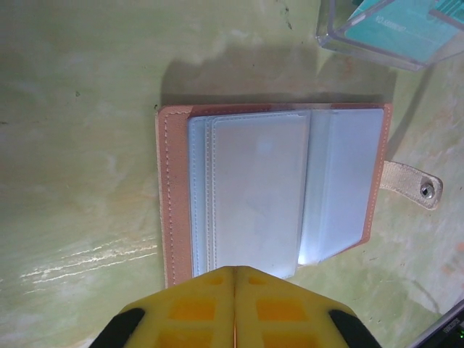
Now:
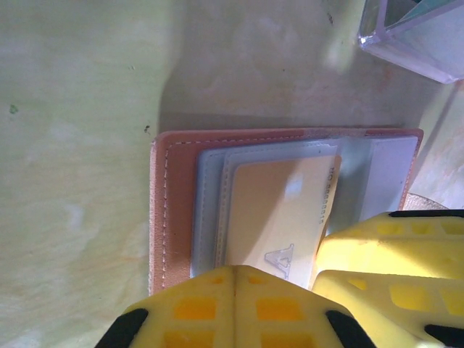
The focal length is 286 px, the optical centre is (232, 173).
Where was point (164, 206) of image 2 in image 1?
[167, 160]
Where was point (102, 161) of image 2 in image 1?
[128, 127]
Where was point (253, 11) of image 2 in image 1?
[226, 26]
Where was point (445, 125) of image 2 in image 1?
[422, 108]
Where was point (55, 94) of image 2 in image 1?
[100, 85]
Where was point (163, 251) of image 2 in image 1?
[169, 191]
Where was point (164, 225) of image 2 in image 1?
[169, 172]
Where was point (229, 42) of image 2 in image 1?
[209, 47]
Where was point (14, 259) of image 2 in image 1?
[77, 187]
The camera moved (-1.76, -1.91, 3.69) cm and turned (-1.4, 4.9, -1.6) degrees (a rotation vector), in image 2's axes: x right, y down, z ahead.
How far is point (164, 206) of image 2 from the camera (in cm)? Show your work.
Same point in image 1: (167, 160)
Lens distortion: small
Without the rotation = (167, 160) rotated by (1.4, -4.9, 1.6) degrees = (141, 150)
Disparity in y = 150 - 206 = -56 px
Pixels from centre = 150 - 173 = -23 px
Depth = (focal length × move down - pixels from centre × move ahead) / disparity = (286 × (-1.91) - (-23) × 3.69) / (-56) = (-546.26 - (-84.87)) / (-56) = -461.39 / (-56) = 8.2 cm
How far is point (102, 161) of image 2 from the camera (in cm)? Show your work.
Same point in image 1: (128, 127)
Lens distortion: small
Without the rotation = (128, 127) rotated by (1.4, -4.9, 1.6) degrees = (100, 115)
Disparity in y = 115 - 161 = -46 px
Pixels from centre = 115 - 173 = -58 px
Depth = (focal length × move down - pixels from centre × move ahead) / disparity = (286 × (-1.91) - (-58) × 3.69) / (-46) = (-546.26 - (-214.02)) / (-46) = -332.24 / (-46) = 7.2 cm
